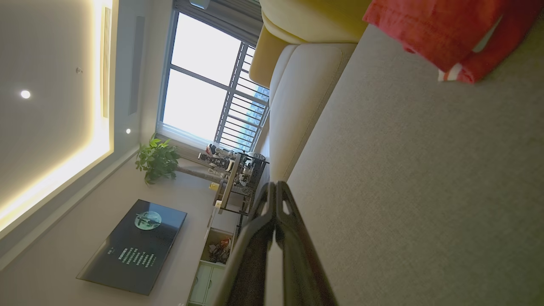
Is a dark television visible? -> Yes.
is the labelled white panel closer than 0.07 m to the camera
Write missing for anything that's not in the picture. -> missing
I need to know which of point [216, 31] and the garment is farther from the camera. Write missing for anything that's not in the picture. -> Point [216, 31].
